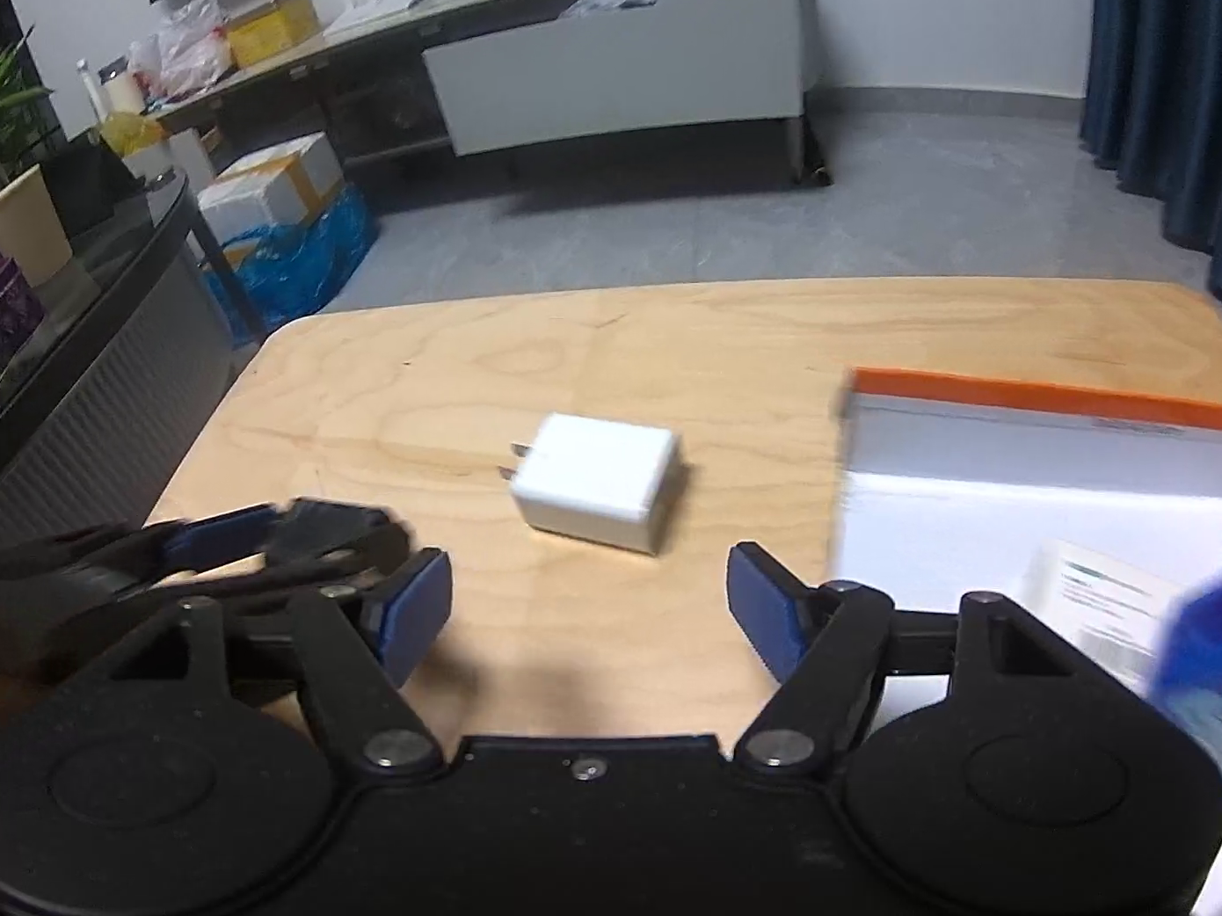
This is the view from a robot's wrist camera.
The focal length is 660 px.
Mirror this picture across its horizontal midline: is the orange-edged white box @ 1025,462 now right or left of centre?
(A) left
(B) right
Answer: B
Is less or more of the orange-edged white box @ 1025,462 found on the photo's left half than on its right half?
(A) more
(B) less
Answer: B
